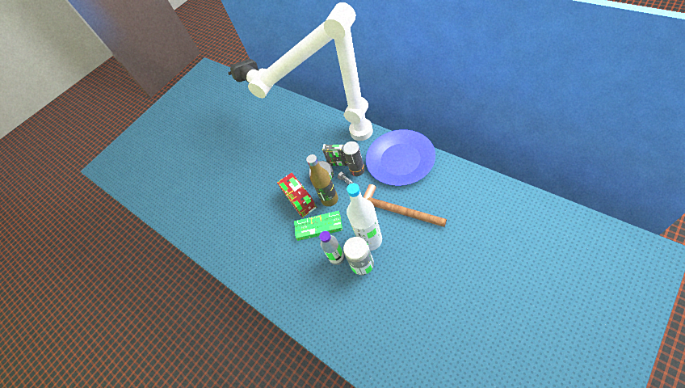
Distance of the bottle near (331, 248) from the lens? 1.07 m from the camera.
which of the surface at (112, 219) and the surface at (338, 210) does the camera see from farther away The surface at (112, 219) is farther.
I want to know how far the surface at (376, 169) is from the camera. Around 1.30 m.
the depth at the plate near (401, 157)? Estimated at 1.32 m.
Find the distance between the hammer near (402, 209) and the camera. Close to 1.19 m.
